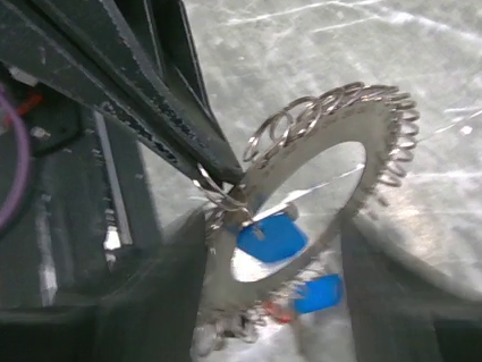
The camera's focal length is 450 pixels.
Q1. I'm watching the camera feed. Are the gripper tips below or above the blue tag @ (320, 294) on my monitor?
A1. Above.

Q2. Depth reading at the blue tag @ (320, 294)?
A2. About 300 millimetres.

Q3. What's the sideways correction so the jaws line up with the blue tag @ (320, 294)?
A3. Right by 27 millimetres.

